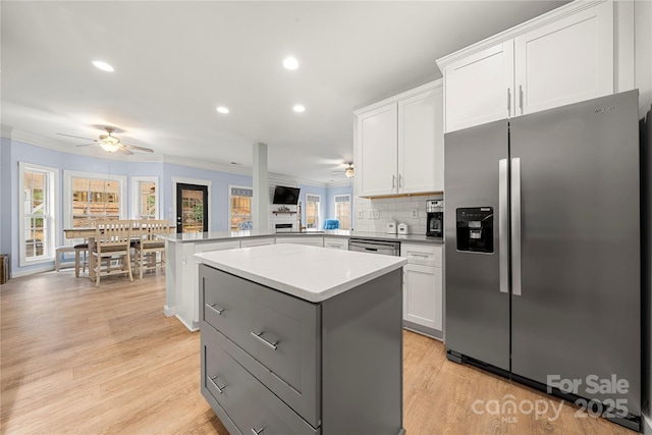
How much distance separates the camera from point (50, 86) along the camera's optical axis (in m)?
2.81

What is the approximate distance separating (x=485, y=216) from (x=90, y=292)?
5.07 m

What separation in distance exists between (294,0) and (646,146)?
223 centimetres

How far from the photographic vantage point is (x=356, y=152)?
10.6 feet

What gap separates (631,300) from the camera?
1.27m

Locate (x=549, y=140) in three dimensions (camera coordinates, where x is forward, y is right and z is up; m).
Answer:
(1.49, 1.35, 0.47)

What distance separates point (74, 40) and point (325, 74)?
213 centimetres

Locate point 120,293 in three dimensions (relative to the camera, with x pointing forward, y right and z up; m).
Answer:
(3.62, -3.00, -1.12)

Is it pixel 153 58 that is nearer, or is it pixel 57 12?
pixel 57 12

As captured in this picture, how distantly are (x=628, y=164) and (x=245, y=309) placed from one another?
2.03 metres

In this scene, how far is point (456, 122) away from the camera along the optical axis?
1992 millimetres

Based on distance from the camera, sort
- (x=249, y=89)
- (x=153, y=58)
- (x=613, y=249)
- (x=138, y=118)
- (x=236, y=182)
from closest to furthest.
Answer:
(x=613, y=249)
(x=153, y=58)
(x=249, y=89)
(x=138, y=118)
(x=236, y=182)

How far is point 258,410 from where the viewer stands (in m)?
0.97

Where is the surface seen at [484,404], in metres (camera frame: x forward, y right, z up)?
(1.47, 0.94, -1.11)

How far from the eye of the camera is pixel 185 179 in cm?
648

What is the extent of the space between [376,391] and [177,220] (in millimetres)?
6719

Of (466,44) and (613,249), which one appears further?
(466,44)

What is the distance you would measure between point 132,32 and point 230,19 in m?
0.83

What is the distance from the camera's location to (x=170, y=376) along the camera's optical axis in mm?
1767

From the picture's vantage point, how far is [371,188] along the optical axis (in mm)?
3041

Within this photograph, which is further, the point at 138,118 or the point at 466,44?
the point at 138,118

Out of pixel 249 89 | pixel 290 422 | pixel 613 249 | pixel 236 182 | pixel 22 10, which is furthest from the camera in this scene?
pixel 236 182

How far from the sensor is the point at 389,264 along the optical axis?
1.06 meters
